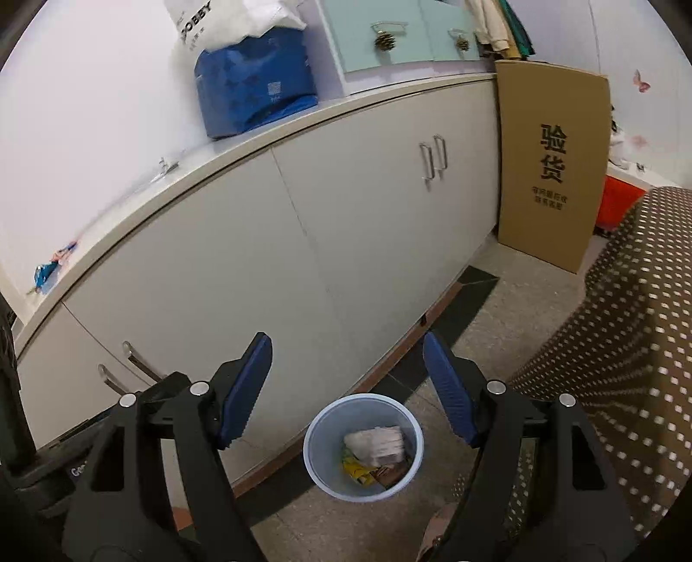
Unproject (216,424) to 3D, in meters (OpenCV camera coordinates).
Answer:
(-0.038, 0.046, 0.061)

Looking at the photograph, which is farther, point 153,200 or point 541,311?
point 541,311

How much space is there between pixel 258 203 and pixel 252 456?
647 mm

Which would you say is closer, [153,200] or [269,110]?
[153,200]

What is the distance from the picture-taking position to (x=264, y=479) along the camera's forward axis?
23.98 inches

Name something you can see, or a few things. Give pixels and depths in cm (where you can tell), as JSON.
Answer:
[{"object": "blue bag", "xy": [255, 93], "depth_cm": 41.9}, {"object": "blue wrapper", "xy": [46, 273]}, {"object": "bin", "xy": [322, 450], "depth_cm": 51.5}, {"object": "clear crumpled wrapper", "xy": [167, 167]}]

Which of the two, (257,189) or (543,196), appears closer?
(257,189)

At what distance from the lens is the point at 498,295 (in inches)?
36.00

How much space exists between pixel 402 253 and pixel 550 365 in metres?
0.466

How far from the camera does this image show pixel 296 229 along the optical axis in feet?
1.393

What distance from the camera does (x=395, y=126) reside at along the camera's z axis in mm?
483

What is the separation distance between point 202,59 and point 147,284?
0.481 m

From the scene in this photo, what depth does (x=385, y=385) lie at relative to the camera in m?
0.796

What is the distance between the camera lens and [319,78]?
1.671ft

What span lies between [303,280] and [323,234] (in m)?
0.090

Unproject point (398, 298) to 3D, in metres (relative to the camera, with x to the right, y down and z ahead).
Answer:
(0.141, 0.087, 0.723)

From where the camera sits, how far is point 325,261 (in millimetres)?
493

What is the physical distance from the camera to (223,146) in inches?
14.87
